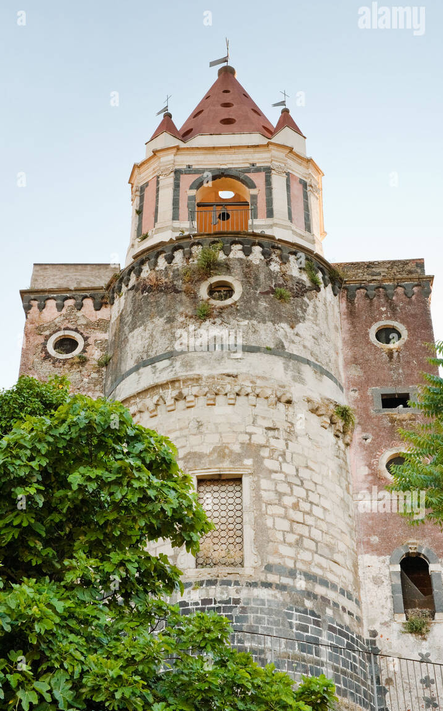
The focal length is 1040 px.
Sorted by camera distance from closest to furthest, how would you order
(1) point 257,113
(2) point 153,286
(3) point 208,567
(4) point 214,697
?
(4) point 214,697 < (3) point 208,567 < (2) point 153,286 < (1) point 257,113

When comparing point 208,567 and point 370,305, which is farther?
point 370,305

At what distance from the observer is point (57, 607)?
12699 millimetres

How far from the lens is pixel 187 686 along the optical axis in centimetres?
1380

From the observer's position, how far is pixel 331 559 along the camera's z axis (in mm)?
20957

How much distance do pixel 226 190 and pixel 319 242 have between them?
3.14m

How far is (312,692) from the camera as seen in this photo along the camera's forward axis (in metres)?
14.6

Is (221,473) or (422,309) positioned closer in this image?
(221,473)

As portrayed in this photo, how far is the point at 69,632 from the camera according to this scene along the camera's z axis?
42.7 feet

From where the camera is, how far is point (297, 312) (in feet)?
77.8

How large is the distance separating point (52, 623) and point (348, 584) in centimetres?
1004

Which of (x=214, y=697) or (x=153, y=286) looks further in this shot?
(x=153, y=286)

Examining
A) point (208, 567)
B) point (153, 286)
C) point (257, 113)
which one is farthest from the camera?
point (257, 113)

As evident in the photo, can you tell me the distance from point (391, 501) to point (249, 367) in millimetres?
4474

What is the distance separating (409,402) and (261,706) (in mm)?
11417

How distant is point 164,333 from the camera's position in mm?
23261

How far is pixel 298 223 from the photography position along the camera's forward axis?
85.4 feet

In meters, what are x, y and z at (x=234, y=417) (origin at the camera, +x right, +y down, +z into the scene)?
(0.26, 1.29, 21.68)

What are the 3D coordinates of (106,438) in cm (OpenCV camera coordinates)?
(-162, 117, 1467)

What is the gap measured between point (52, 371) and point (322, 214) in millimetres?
8350

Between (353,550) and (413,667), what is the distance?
267 cm

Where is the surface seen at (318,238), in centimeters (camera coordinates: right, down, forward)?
(247, -298, 2667)

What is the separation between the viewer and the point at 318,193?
27.8 metres
